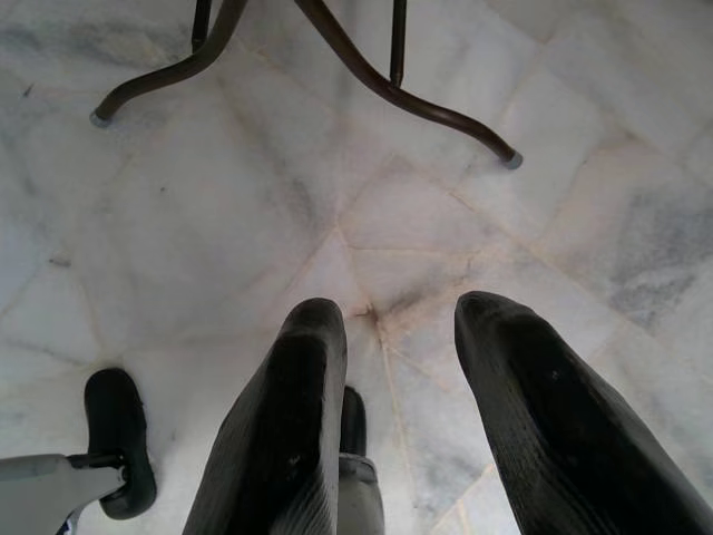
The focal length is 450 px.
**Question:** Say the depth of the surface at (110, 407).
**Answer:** 0.576 m or so.

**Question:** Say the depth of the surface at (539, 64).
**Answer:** 0.733 m or so.

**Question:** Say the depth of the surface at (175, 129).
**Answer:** 0.683 m or so.

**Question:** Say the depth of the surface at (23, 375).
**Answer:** 0.618 m or so.

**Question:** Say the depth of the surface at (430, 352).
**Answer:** 0.637 m or so.

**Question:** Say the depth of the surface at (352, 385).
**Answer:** 0.627 m or so.

